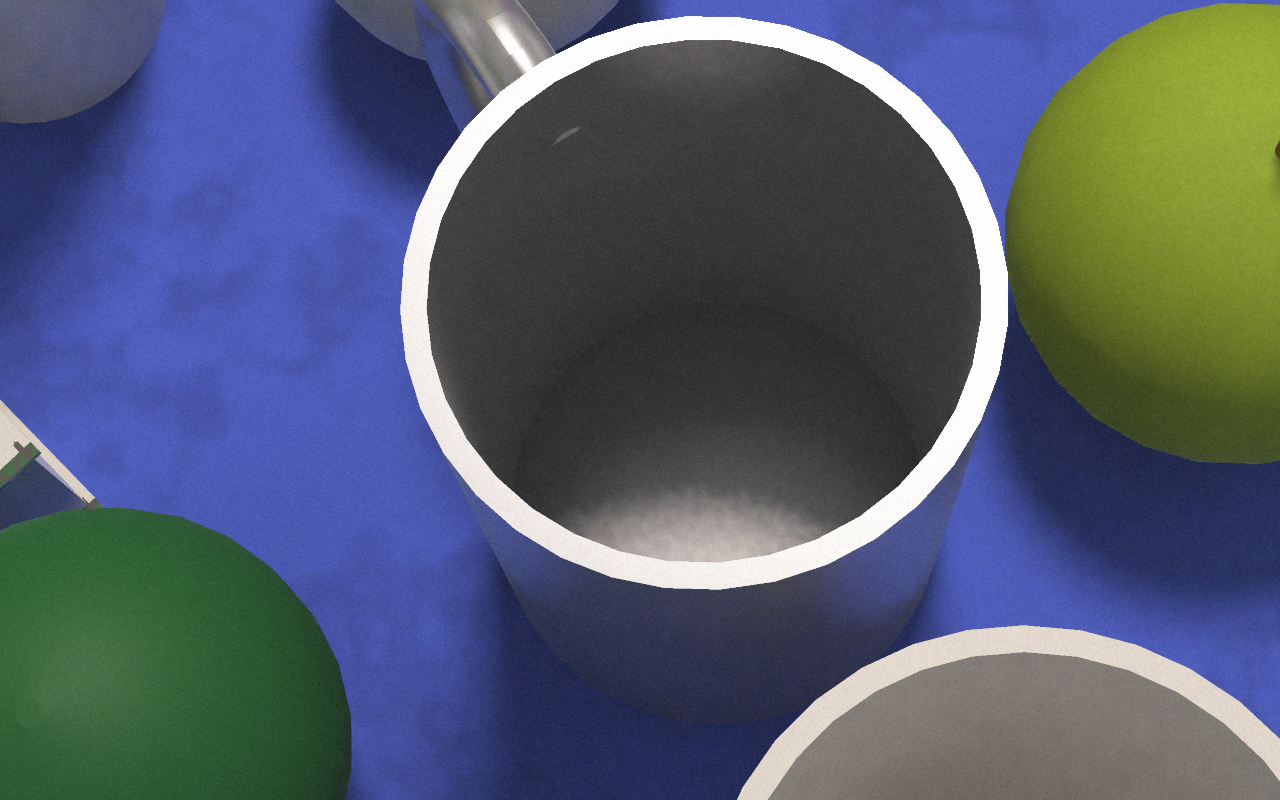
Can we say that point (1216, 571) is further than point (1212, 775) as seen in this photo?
Yes

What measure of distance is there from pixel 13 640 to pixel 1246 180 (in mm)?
168

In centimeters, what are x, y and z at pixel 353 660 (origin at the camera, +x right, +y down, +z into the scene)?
(-4.4, 4.0, 34.0)

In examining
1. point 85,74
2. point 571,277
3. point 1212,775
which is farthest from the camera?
point 85,74

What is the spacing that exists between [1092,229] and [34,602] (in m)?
0.147

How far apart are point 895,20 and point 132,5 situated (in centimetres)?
12.4

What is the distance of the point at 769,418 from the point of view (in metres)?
0.344

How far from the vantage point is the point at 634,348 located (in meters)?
0.348

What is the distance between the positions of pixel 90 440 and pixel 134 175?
45 millimetres

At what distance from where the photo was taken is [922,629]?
0.337 metres

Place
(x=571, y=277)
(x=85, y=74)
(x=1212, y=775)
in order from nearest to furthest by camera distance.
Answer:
(x=1212, y=775) < (x=571, y=277) < (x=85, y=74)

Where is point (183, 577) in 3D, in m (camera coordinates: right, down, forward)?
(-0.059, 0.023, 0.288)

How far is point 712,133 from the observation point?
28.7cm

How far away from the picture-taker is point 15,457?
1.042 feet

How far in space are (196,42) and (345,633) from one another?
10.4cm

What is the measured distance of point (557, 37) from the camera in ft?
1.116

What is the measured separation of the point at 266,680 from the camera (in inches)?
11.26

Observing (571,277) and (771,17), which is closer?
(571,277)

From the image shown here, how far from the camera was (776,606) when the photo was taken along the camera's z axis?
10.04 inches

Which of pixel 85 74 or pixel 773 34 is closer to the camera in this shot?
pixel 773 34

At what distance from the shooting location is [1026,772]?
291mm

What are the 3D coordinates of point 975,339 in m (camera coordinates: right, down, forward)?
(0.038, -0.007, 0.255)

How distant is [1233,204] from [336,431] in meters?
0.142
